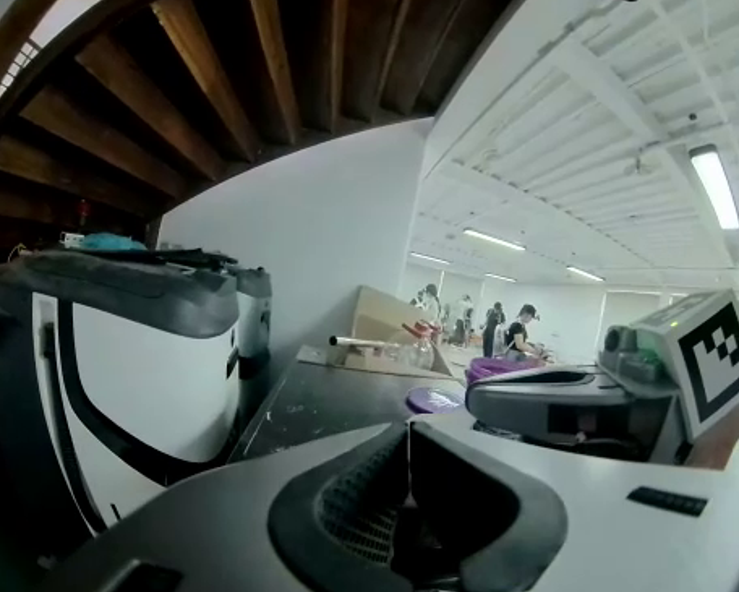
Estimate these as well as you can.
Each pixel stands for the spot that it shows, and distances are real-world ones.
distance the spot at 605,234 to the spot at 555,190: 1.43 m
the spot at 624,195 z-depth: 1.64 m
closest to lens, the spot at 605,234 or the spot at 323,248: the spot at 323,248
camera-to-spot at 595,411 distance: 0.10 m
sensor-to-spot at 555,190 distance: 2.15 m
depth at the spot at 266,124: 1.22 m
